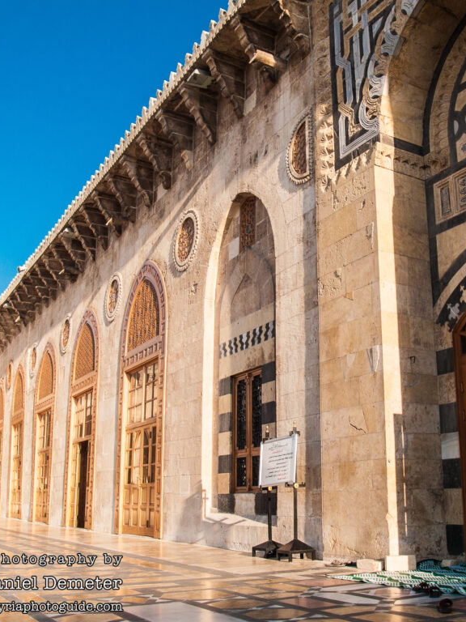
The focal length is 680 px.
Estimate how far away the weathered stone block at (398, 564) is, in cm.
579.7
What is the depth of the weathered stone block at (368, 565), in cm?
592.6
